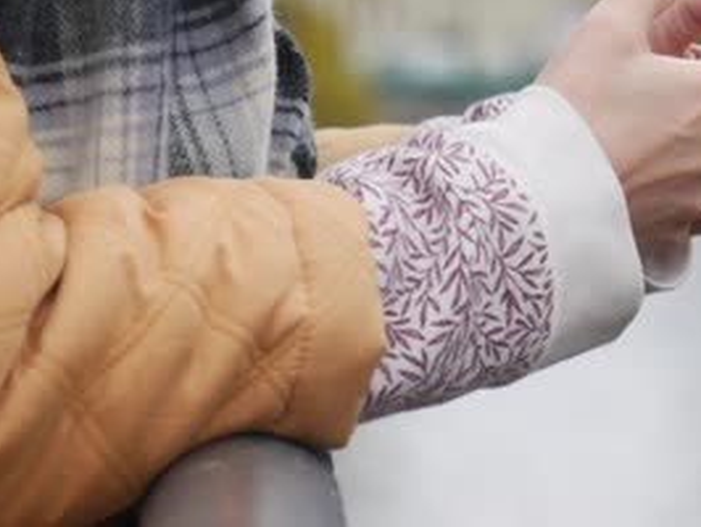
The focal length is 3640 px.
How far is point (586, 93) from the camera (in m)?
1.46
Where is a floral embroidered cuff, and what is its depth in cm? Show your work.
Location: (491, 249)
Endpoints: (417, 407), (560, 98)
Size in the image = √((560 - 417)² + (407 - 98)²) = 340 px
Physical size ≈ 13.4 cm
Distance from the camera = focal length × physical size / size in the image = 3640 × 13.4 / 340 = 143.5 cm
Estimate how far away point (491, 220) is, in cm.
142.3
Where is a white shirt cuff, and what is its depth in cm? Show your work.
Location: (570, 217)
Endpoints: (531, 88), (610, 341)
Size in the image = √((610 - 531)² + (341 - 88)²) = 265 px
Physical size ≈ 10.5 cm
Distance from the camera = focal length × physical size / size in the image = 3640 × 10.5 / 265 = 144.2 cm
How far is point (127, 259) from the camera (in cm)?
131.8
